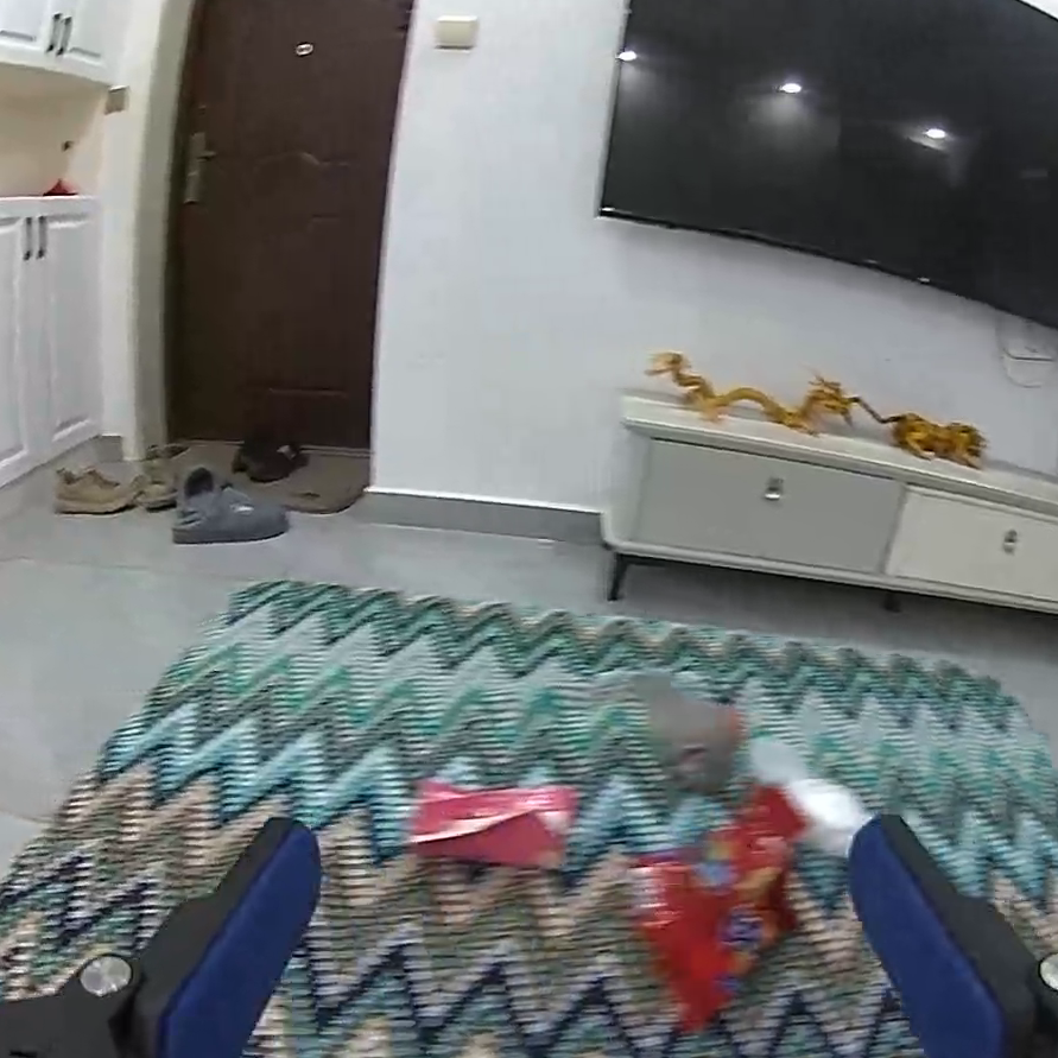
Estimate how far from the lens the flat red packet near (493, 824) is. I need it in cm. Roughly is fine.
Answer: 30 cm.
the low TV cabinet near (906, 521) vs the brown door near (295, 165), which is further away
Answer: The brown door.
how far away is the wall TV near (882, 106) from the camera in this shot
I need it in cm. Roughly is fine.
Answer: 128 cm.
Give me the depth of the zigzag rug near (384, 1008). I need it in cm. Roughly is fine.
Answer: 24 cm.
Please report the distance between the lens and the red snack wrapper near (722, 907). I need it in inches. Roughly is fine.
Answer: 10 in.
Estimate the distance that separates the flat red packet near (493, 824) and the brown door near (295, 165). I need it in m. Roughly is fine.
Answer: 2.41 m.
